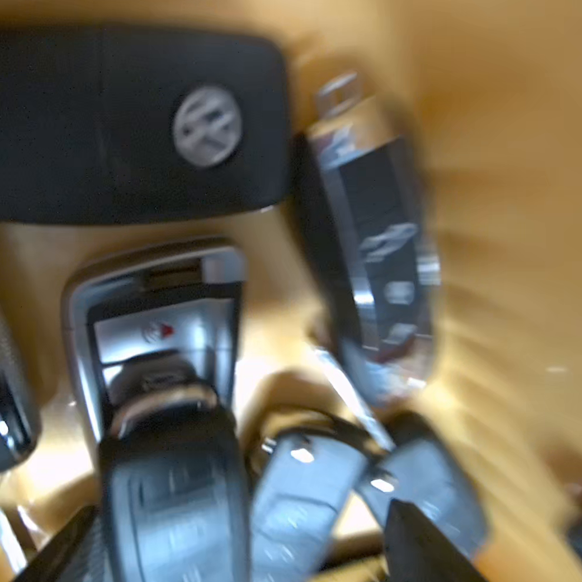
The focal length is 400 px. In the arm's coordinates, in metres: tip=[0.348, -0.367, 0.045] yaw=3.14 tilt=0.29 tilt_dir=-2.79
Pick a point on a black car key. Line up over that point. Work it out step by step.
Black car key: pixel (313, 472)
Where the gripper would land: (239, 521)
Error right in the image ≈ 0.027 m
Error up in the image ≈ -0.007 m, ignoring height (the point only appears above the landing spot because of the viewpoint)
Image right, in the arm's axes = (cos(yaw), sin(yaw)) = (cos(3.14), sin(3.14)) = (-1.000, 0.002)
Image up, in the arm's axes = (-sin(yaw), cos(yaw)) = (-0.002, -1.000)
Move = error right × image right + error up × image up = 0.027 × (-1.000, 0.002) + (-0.007) × (-0.002, -1.000) = (-0.027, 0.007) m
New position = tip + move = (0.348, -0.367) + (-0.027, 0.007) = (0.321, -0.360) m
Distance to move = √((-0.027)² + 0.007²) = 0.028 m
Lined up before moving (within 0.02 m)? 0.028 ≥ 0.02, so no
